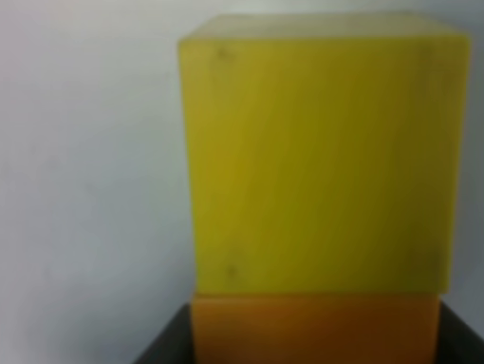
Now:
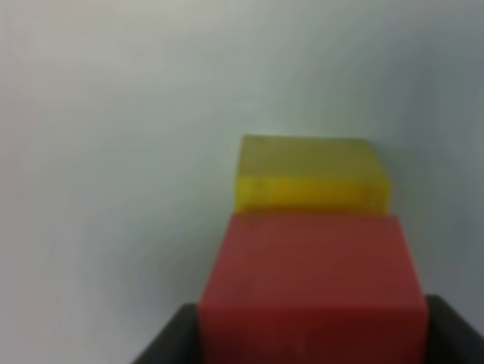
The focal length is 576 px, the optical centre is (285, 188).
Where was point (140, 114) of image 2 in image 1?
out of view
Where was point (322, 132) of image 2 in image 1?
out of view
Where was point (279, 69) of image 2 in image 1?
out of view
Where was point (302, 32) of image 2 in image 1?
out of view
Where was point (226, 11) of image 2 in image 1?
out of view
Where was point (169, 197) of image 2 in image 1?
[135, 118]
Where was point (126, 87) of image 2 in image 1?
out of view
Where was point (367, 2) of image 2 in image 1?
out of view
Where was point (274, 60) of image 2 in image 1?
out of view
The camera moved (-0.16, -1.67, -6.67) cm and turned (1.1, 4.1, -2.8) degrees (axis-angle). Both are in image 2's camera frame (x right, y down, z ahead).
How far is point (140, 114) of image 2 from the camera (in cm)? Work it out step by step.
Match in image 1: out of view, so can't triangulate
Depth by eye: about 17.9 cm
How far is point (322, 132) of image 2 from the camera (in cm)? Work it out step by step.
Match in image 1: out of view, so can't triangulate
Depth by eye: about 18.3 cm
